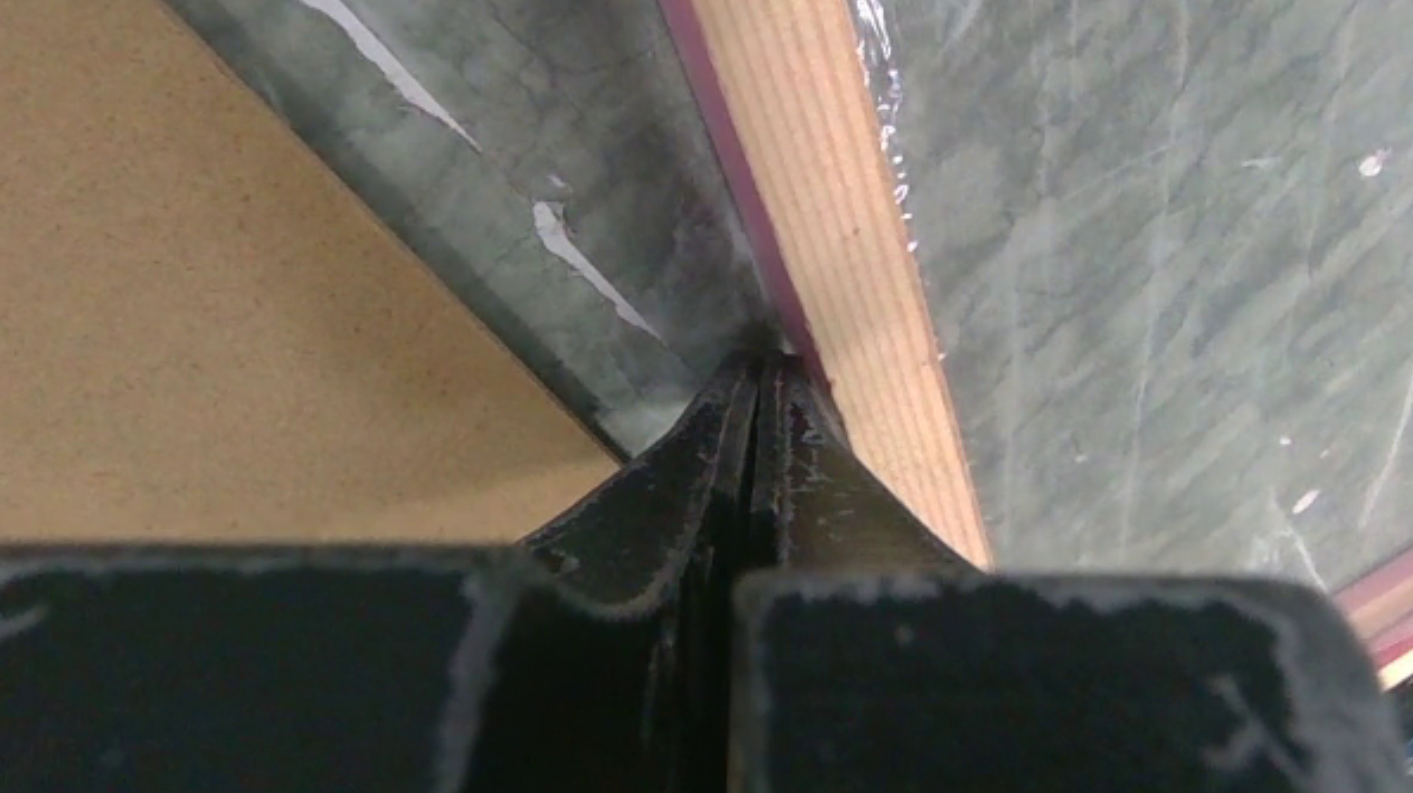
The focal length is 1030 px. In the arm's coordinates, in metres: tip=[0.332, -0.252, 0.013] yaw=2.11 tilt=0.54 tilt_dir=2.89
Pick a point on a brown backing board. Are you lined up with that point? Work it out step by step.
Brown backing board: at (141, 350)
Where the gripper would land: (764, 367)
Error right in the image ≈ -0.073 m
Error up in the image ≈ 0.024 m
Image right, in the arm's axes = (cos(yaw), sin(yaw)) = (cos(2.11), sin(2.11)) = (-0.513, 0.858)
Image up, in the arm's axes = (-sin(yaw), cos(yaw)) = (-0.858, -0.513)
Move = error right × image right + error up × image up = -0.073 × (-0.513, 0.858) + 0.024 × (-0.858, -0.513) = (0.017, -0.075) m
Target = tip + move = (0.332, -0.252) + (0.017, -0.075) = (0.349, -0.327) m
Distance to move = √(0.017² + (-0.075)²) = 0.077 m
Lined up (within 0.02 m)? 0.077 ≥ 0.02, so no
